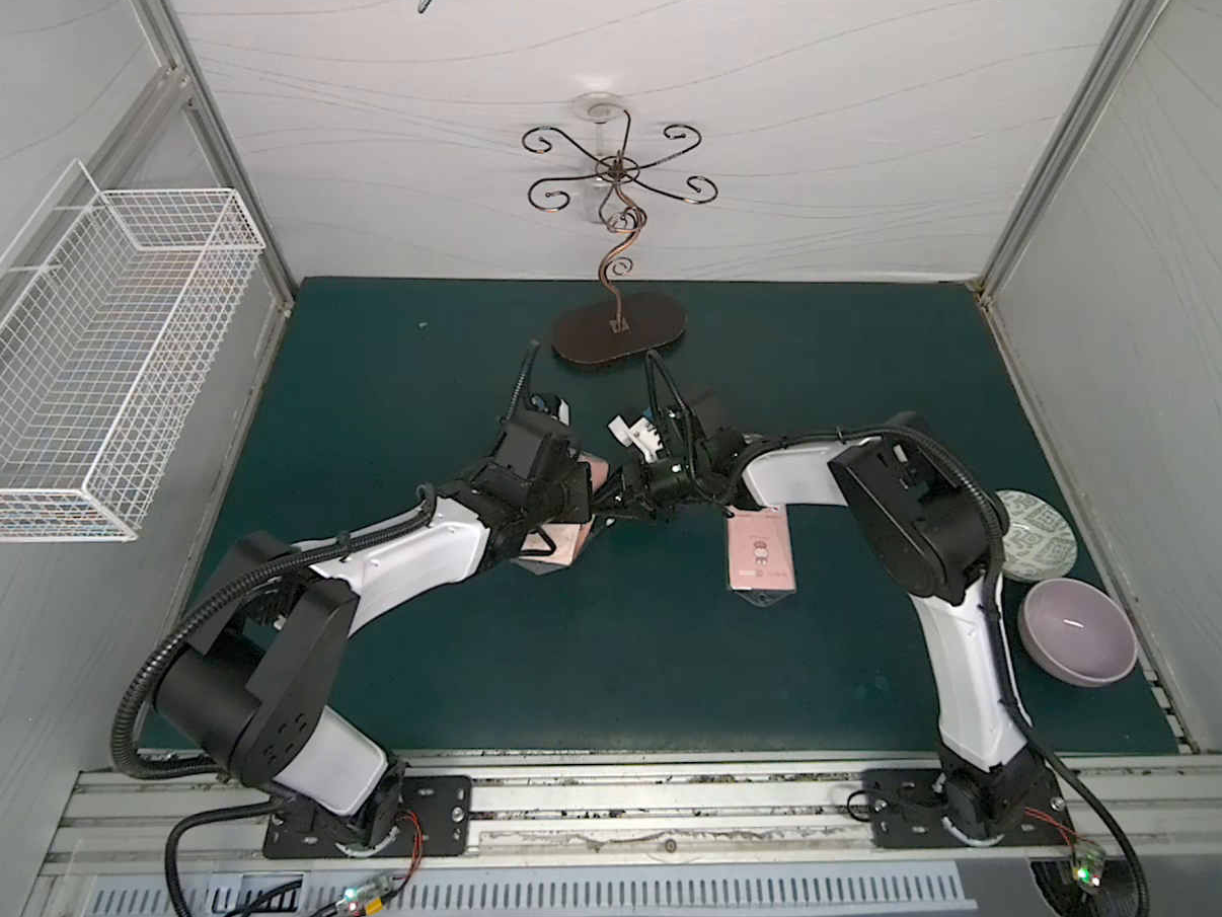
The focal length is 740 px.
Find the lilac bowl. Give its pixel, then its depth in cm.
(1059, 626), 85.7 cm
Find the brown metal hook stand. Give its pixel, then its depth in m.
(608, 332), 1.159 m
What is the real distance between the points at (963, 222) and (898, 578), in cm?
78.7
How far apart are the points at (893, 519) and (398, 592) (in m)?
0.378
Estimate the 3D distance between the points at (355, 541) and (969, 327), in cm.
103.1
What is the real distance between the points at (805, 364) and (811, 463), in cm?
50.2
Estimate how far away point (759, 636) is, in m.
0.893
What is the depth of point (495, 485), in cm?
71.8
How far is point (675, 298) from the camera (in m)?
1.205
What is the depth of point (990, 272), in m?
1.243
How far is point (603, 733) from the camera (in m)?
0.801
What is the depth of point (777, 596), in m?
0.895
